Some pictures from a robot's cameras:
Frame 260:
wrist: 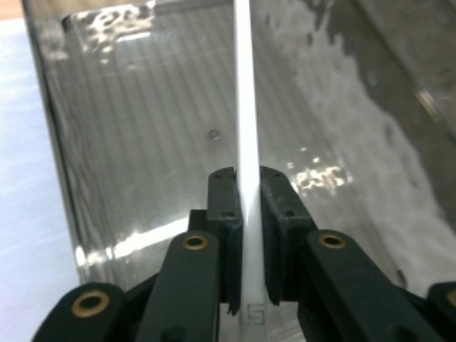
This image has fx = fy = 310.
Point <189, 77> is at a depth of 0.216 meters.
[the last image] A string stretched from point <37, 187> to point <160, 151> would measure 0.072 meters.
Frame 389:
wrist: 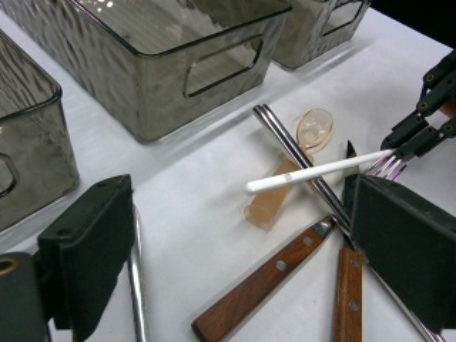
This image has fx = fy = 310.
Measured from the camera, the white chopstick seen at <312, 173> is 0.209 meters away.
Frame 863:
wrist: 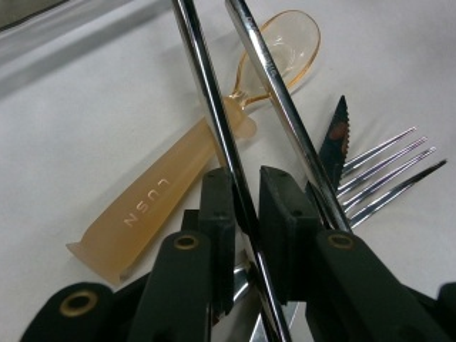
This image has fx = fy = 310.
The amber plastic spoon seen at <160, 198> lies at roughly 0.104 meters from the camera.
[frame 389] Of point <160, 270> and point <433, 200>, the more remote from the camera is point <433, 200>.
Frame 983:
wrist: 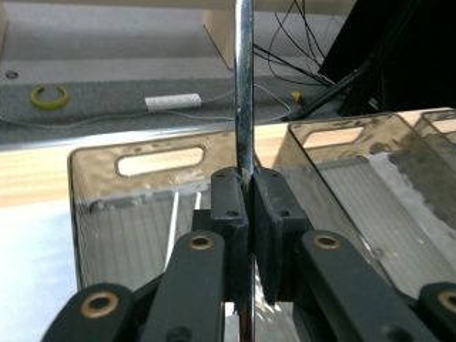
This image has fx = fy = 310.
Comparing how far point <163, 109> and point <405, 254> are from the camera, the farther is point <163, 109>.
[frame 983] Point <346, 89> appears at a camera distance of 1.451 meters.
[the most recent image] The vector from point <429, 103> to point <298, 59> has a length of 0.904 meters.
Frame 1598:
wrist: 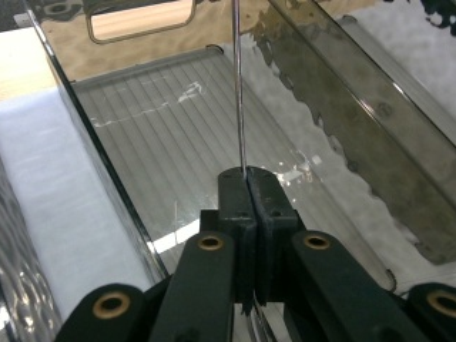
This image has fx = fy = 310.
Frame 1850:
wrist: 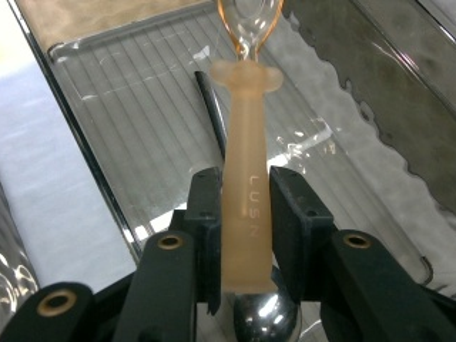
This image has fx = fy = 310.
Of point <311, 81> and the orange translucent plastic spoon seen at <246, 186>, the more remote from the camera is point <311, 81>.
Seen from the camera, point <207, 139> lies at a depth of 0.202 meters.
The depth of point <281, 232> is 0.082 meters.
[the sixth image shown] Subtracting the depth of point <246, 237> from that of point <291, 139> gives 0.127 meters.
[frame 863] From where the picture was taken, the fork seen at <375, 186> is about 0.137 meters away.
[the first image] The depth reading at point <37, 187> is 0.172 meters.
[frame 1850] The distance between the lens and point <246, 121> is 0.089 meters.
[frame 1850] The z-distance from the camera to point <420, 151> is 0.165 meters.
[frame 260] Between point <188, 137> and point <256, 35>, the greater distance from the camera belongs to point <256, 35>.
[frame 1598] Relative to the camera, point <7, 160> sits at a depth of 0.203 meters.
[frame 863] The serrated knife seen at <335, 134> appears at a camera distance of 0.135 meters.
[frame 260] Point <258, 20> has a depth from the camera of 0.246 meters.
